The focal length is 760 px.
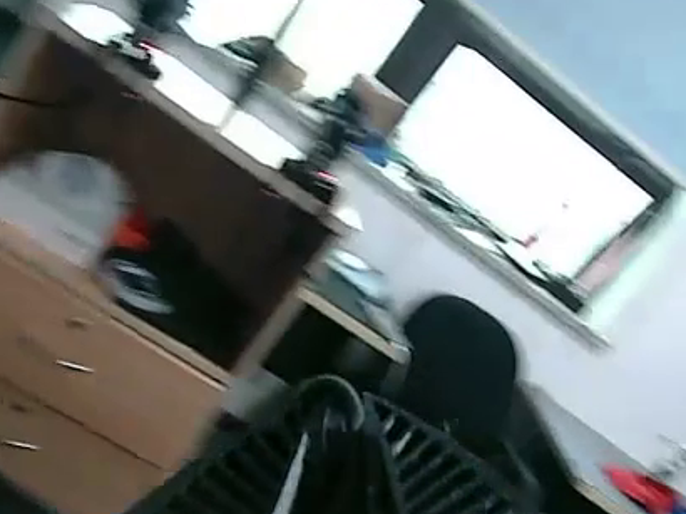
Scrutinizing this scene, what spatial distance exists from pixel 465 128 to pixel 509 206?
289 millimetres

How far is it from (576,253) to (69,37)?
1.645 m

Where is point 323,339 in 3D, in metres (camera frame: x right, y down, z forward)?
(-0.051, 0.219, 2.010)

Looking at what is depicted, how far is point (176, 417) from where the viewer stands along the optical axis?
1.494 metres

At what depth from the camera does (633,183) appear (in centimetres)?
234.9

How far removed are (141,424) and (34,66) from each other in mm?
719

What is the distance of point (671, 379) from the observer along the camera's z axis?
2.420 metres

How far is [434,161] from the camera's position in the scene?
7.890ft

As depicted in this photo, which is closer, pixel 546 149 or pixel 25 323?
pixel 25 323

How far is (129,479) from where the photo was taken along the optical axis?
1524 mm

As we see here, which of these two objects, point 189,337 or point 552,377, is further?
point 552,377

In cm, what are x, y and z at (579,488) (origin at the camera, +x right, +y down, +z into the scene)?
(56.9, 55.5, 178.4)

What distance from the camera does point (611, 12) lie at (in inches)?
85.85

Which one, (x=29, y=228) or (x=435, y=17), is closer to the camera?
(x=29, y=228)

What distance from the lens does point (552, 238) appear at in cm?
244.1

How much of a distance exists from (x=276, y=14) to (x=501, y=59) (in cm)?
68.5

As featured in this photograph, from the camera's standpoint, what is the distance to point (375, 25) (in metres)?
2.306

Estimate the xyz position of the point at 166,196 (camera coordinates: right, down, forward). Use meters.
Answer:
(-0.391, -0.133, 1.705)

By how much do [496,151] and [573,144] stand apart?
239mm

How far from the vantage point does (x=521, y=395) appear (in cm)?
225.7

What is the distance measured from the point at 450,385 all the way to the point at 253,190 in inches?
32.42
